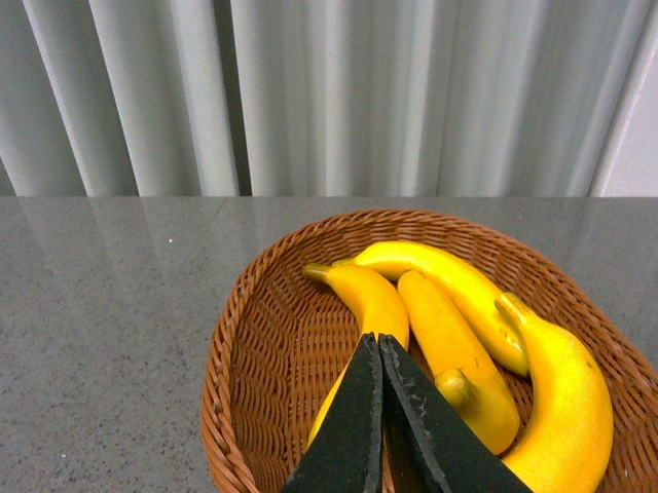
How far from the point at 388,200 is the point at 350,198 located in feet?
0.18

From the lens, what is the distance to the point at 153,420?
0.911ft

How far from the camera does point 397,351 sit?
8.9cm

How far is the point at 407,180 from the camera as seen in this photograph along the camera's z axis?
0.62 metres

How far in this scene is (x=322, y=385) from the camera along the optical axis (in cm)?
28.9

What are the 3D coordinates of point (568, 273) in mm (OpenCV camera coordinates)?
(253, 24, 432)

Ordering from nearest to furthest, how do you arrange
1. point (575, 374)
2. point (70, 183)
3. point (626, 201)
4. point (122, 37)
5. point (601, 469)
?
point (601, 469) → point (575, 374) → point (122, 37) → point (626, 201) → point (70, 183)

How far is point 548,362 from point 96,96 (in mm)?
628

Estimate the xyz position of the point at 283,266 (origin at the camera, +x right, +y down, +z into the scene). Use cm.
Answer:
(-4.0, 1.3, 35.1)

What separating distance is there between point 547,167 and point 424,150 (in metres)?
0.20

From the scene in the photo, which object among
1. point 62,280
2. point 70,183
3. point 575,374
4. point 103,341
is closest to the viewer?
point 575,374

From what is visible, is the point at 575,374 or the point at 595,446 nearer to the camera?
the point at 595,446

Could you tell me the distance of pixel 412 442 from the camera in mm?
66

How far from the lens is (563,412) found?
8.57 inches

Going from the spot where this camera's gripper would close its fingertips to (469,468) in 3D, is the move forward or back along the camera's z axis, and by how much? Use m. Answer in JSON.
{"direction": "back", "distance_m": 0.042}

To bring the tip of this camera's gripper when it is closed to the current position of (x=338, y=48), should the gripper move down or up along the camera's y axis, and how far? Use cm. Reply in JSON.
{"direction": "up", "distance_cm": 28.0}

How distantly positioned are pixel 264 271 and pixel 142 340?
12.3cm

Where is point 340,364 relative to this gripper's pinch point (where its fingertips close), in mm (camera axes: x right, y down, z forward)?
(0, 62, 207)

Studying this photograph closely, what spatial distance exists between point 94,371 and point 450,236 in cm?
32.5

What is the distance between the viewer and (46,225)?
537mm

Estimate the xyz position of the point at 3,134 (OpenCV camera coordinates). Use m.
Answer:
(-0.464, -0.167, 0.576)

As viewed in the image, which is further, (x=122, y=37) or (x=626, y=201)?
(x=626, y=201)

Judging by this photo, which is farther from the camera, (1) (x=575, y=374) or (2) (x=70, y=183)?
(2) (x=70, y=183)

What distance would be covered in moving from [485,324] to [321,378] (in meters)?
0.13

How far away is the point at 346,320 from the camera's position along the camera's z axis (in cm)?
34.7

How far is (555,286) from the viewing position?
1.003ft

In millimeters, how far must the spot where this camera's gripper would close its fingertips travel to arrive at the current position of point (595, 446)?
178
